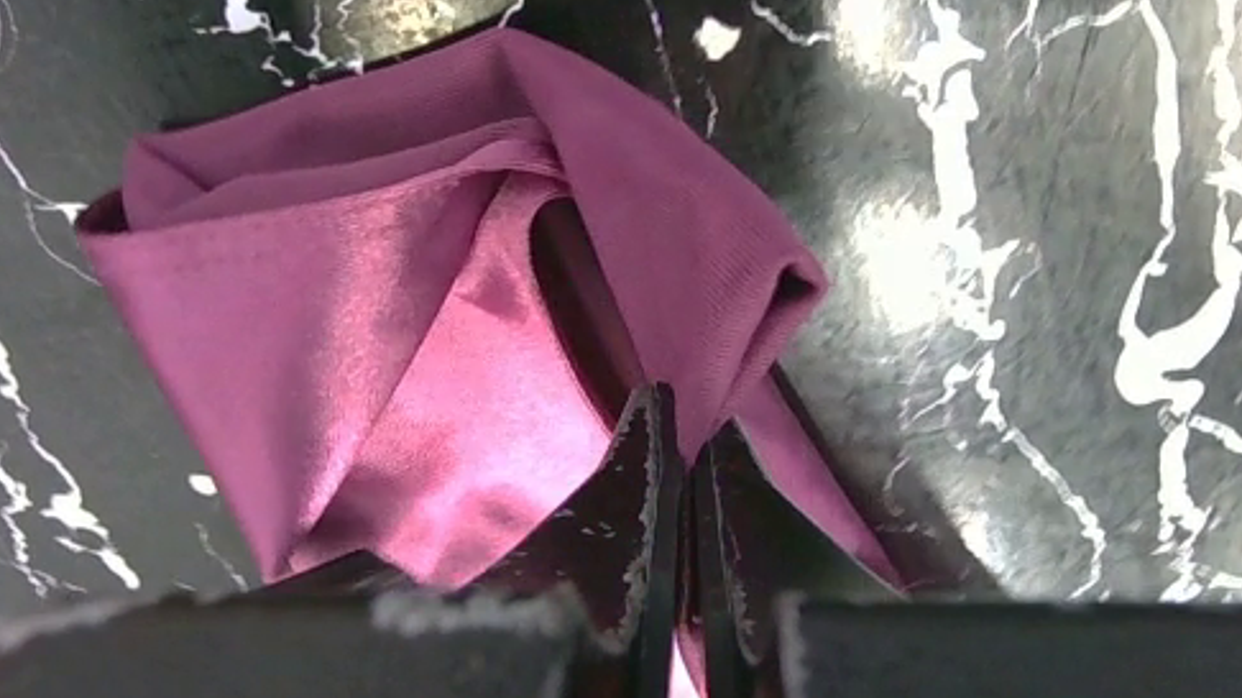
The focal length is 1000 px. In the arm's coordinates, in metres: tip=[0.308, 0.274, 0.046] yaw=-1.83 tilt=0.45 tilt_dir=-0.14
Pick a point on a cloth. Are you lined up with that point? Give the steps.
Cloth: at (313, 259)
Spot straight below the gripper: (701, 320)
Gap right in the picture: about -0.061 m
Gap up in the picture: about 0.020 m
Picture right, in the arm's axes = (cos(yaw), sin(yaw)) = (cos(-1.83), sin(-1.83)) = (-0.256, -0.967)
Picture up, in the arm's axes = (-sin(yaw), cos(yaw)) = (0.967, -0.256)
Move = gap right * picture right + gap up * picture up = -0.061 * (-0.256, -0.967) + 0.020 * (0.967, -0.256) = (0.035, 0.054) m
Target = tip + move = (0.308, 0.274) + (0.035, 0.054) = (0.343, 0.328) m
Length of the move = sqrt(0.035^2 + 0.054^2) = 0.064 m
Lined up (within 0.02 m)? 0.064 >= 0.02, so no
